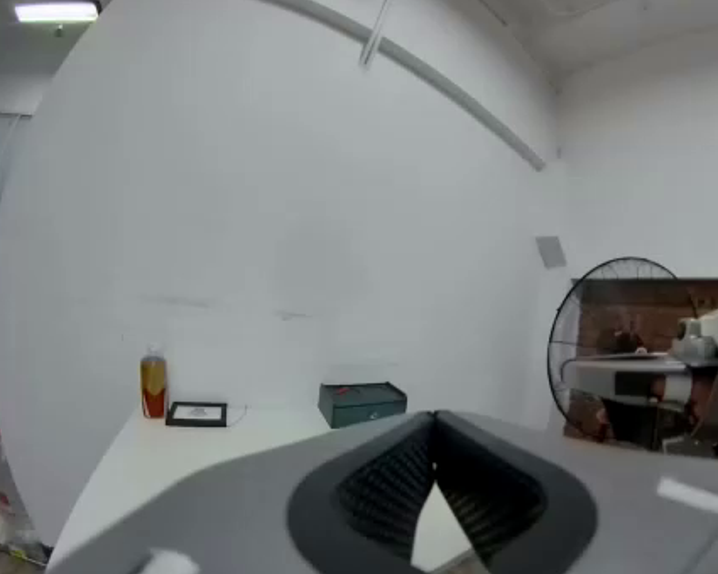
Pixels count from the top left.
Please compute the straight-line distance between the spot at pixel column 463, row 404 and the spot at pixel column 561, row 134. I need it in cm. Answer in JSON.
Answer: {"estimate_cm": 188.0}
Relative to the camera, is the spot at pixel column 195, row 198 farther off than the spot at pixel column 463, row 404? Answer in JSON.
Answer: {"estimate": false}
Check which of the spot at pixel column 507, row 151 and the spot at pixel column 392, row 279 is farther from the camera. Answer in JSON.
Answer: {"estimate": "spot at pixel column 507, row 151"}
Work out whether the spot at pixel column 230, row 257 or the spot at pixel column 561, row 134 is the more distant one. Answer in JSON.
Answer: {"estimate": "spot at pixel column 561, row 134"}
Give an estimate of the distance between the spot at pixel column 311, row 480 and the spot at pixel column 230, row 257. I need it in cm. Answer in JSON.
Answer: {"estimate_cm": 69.9}
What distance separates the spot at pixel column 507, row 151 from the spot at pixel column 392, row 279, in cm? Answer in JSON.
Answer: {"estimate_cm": 101.6}
